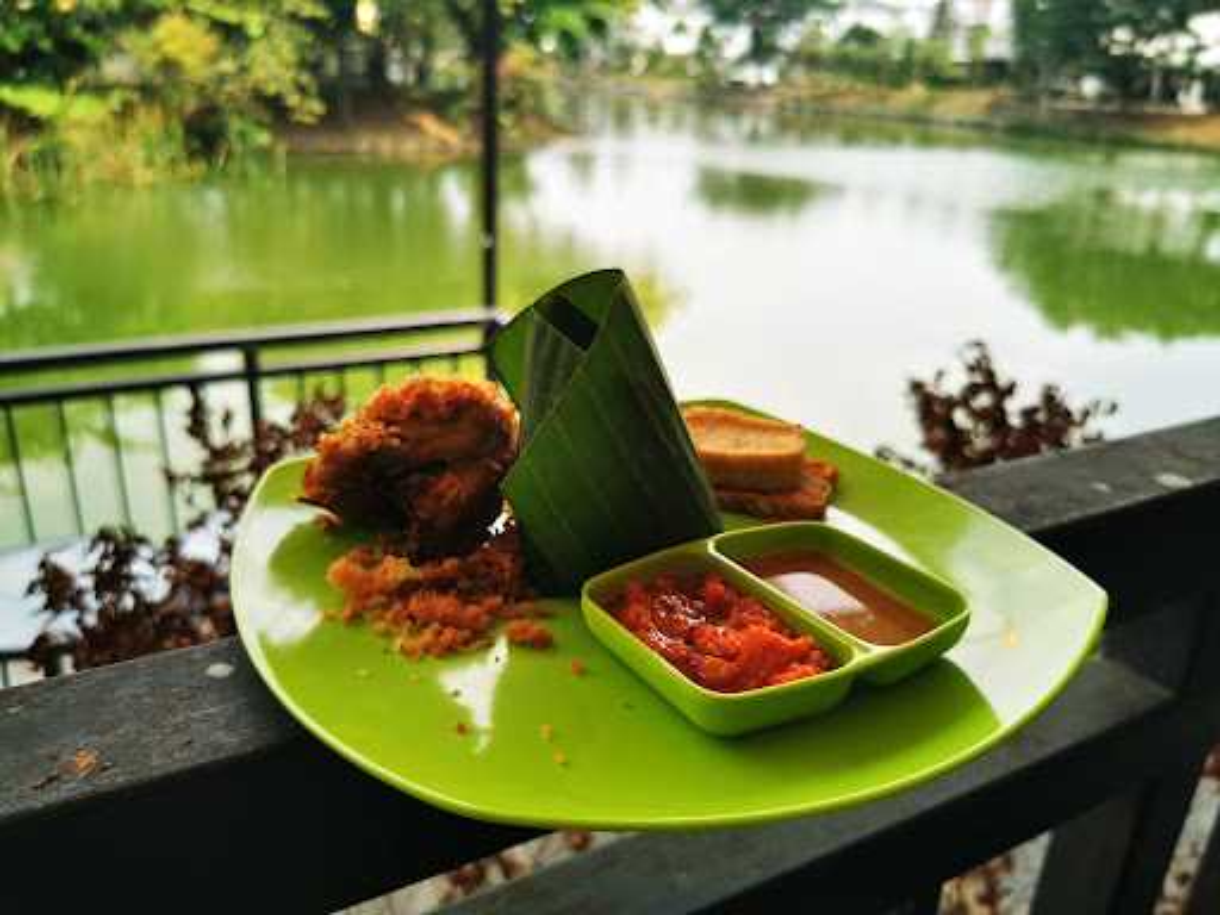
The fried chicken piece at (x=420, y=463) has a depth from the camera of 47.7 centimeters.
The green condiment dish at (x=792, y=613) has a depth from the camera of 43.2 centimeters.
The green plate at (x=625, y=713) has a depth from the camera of 38.2 centimeters.
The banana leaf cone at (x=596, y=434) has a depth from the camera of 44.6 centimeters.
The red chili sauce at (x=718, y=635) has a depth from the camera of 41.5 centimeters.
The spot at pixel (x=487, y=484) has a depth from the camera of 47.6 centimeters.
